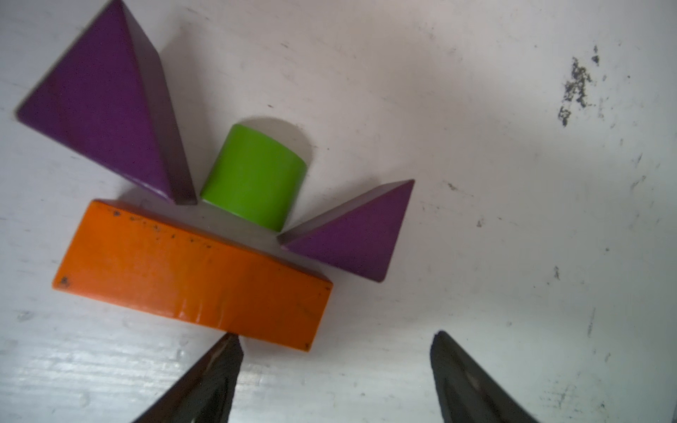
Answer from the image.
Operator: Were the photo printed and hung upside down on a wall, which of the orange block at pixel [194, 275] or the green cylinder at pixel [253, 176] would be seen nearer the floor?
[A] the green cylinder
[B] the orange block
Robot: A
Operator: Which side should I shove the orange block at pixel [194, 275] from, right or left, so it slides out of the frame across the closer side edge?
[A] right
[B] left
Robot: A
